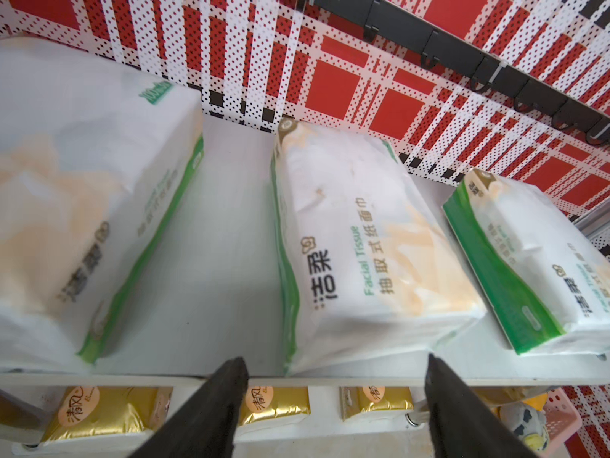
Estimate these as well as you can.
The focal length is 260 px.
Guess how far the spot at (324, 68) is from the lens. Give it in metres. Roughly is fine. about 0.37 metres
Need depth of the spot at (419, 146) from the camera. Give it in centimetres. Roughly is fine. about 46 centimetres
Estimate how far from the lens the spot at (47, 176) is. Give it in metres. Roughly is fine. about 0.09 metres
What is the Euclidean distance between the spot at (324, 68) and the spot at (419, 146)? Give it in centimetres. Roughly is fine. about 22 centimetres
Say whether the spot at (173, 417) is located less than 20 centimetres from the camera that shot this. yes
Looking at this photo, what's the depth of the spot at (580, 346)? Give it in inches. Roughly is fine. about 6 inches
